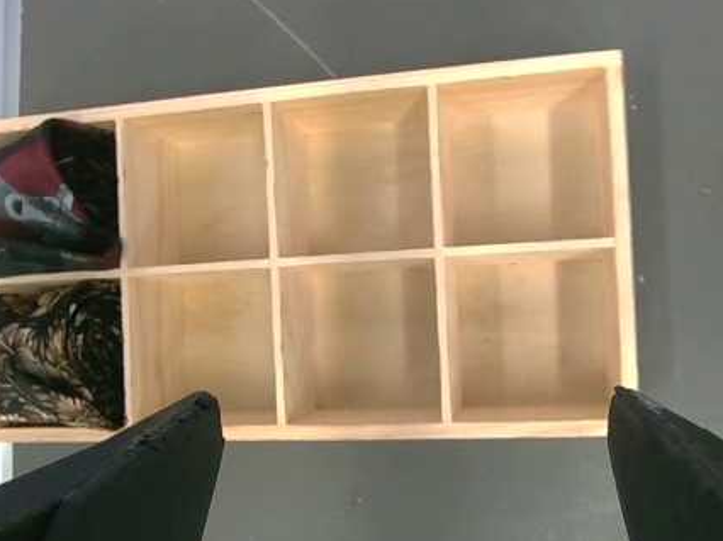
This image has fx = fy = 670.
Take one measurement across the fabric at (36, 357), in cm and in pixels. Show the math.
True span ≈ 6.3 cm
Edges: (34, 294), (39, 424)
Span in pixels = √((39 - 34)² + (424 - 294)²) = 130 px
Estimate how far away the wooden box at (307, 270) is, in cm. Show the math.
True span ≈ 15.8 cm
Edges: (299, 85), (316, 438)
Span in pixels = √((316 - 299)² + (438 - 85)²) = 353 px
Distance from the camera = focal length · true span / span in pixels = 670 · 15.8 / 353 = 30.0 cm
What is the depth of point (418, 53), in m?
0.341
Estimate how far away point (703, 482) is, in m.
0.099
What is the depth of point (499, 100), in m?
0.311
